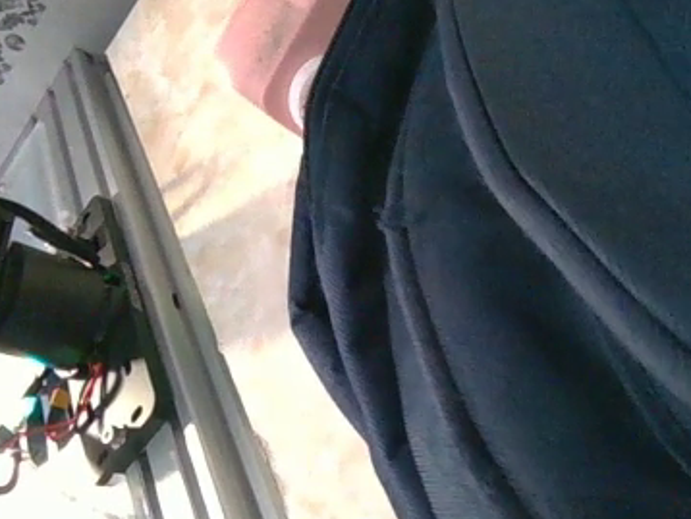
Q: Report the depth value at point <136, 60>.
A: Roughly 57.3 centimeters.
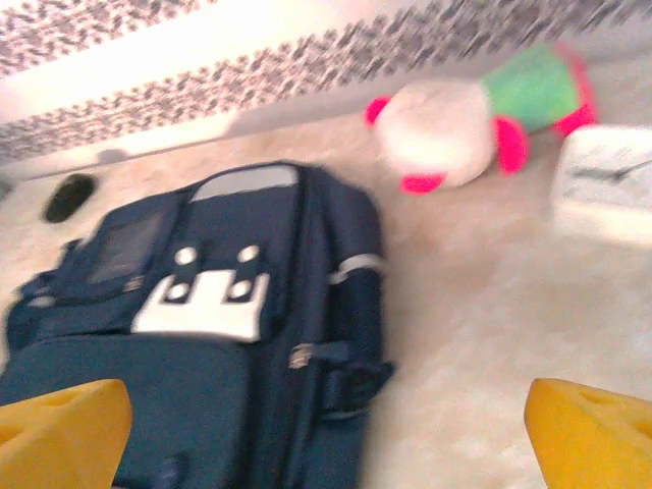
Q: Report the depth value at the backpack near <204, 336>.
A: Roughly 29.9 centimeters.
